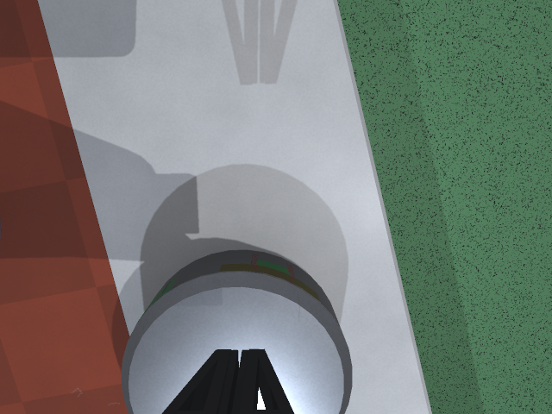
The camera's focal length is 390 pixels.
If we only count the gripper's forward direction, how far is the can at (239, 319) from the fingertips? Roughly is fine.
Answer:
0.03 meters
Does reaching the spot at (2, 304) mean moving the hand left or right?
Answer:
left
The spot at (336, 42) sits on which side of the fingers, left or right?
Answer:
right
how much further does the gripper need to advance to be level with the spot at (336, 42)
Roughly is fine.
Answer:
0.07 meters
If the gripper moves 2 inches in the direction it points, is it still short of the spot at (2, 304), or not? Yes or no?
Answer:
yes
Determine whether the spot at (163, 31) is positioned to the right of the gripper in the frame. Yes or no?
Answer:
no
